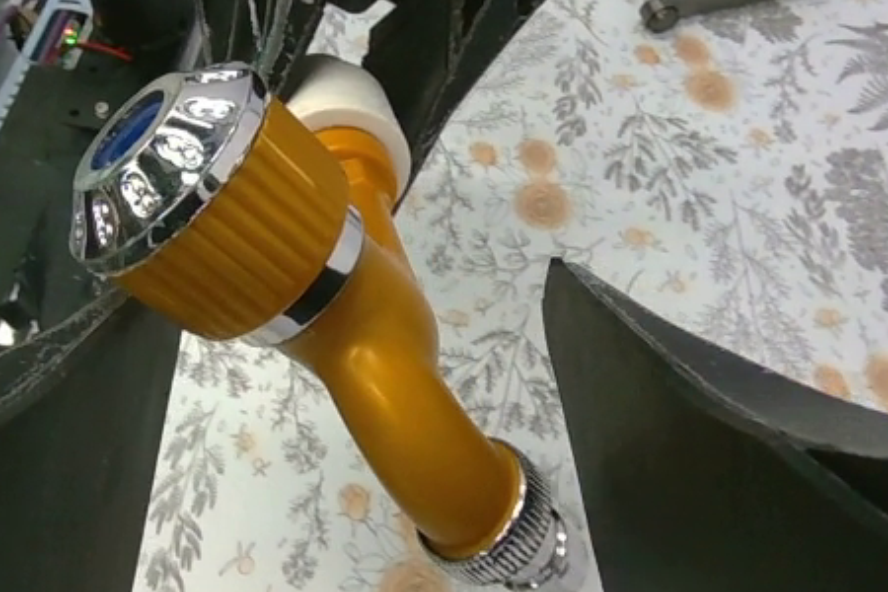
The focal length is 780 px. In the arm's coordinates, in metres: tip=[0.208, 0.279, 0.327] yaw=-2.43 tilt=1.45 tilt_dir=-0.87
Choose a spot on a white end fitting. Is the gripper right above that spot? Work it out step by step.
White end fitting: at (334, 95)
Going straight down, the gripper lands at: (362, 283)
Error right in the image ≈ -0.005 m
Error up in the image ≈ 0.057 m
Image right, in the arm's axes = (cos(yaw), sin(yaw)) = (cos(-2.43), sin(-2.43)) = (-0.757, -0.653)
Image up, in the arm's axes = (-sin(yaw), cos(yaw)) = (0.653, -0.757)
Move = error right × image right + error up × image up = -0.005 × (-0.757, -0.653) + 0.057 × (0.653, -0.757) = (0.041, -0.040) m
Goal = tip + move = (0.208, 0.279) + (0.041, -0.040) = (0.249, 0.239) m
Distance to move = √(0.041² + (-0.040)²) = 0.057 m
Lined up (within 0.02 m)? 0.057 ≥ 0.02, so no
